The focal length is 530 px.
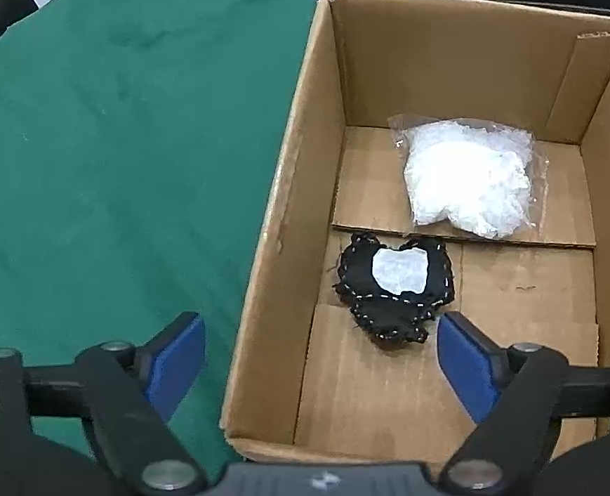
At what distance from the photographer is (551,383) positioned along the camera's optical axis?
84mm

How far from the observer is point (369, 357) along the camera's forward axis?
9.20 inches

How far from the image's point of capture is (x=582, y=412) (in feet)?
0.288

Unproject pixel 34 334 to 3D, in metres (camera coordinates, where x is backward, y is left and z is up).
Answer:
(-0.288, 0.166, -0.056)

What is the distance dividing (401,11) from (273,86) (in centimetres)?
13.6

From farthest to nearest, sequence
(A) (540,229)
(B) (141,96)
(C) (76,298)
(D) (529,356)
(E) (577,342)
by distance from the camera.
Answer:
(B) (141,96)
(C) (76,298)
(A) (540,229)
(E) (577,342)
(D) (529,356)

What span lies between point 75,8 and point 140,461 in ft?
1.577

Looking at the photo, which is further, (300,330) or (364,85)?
(364,85)

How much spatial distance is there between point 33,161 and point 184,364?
30.0 centimetres

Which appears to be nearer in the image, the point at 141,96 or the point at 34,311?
the point at 34,311

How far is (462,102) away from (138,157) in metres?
0.209

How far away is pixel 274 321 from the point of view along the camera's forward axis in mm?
178

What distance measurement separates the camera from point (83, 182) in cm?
33.1

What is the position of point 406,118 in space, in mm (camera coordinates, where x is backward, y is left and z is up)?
(-274, -55, 70)

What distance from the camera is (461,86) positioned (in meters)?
0.249

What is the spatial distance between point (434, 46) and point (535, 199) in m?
0.088

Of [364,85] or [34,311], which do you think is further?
[34,311]

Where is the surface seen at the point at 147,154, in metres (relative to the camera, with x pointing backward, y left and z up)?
(-0.331, 0.105, 0.060)

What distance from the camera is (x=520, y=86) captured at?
0.238 meters

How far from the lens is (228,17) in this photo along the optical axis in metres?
0.377

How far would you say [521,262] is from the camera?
246mm

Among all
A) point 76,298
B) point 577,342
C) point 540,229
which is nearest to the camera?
point 577,342

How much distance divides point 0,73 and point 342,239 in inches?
14.33
